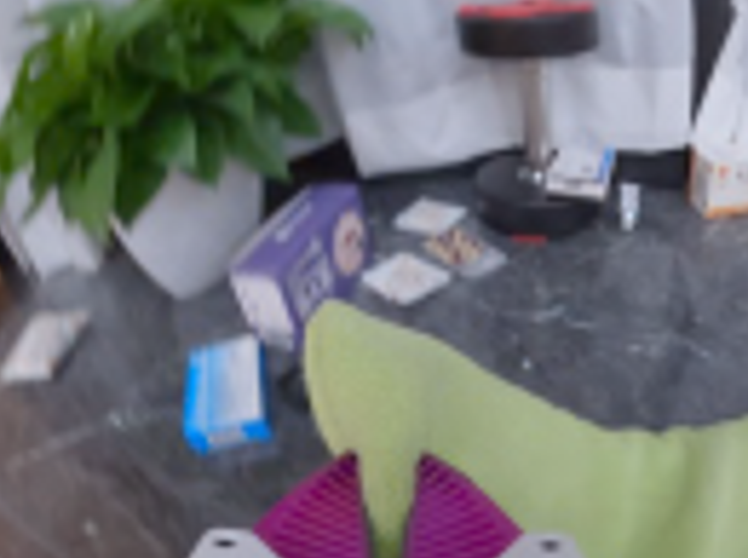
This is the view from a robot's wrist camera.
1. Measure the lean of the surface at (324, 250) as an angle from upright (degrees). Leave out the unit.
5
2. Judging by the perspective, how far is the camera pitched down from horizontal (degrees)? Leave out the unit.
35
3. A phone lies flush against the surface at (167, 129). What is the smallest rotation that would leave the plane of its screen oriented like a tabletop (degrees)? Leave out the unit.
54
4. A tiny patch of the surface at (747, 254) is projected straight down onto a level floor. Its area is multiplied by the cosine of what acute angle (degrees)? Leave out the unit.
0
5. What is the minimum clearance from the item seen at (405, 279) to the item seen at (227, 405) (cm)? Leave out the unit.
14.4
